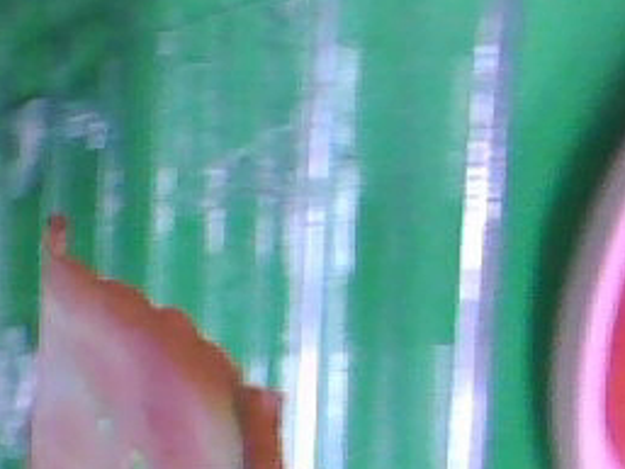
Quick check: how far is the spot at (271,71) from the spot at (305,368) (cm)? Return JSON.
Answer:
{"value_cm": 6.3}
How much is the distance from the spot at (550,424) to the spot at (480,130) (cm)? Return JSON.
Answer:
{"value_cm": 6.8}
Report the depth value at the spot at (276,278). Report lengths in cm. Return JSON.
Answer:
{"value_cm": 25.2}
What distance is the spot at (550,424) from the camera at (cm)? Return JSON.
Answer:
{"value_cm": 27.2}
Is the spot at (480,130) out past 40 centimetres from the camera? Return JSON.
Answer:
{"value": false}
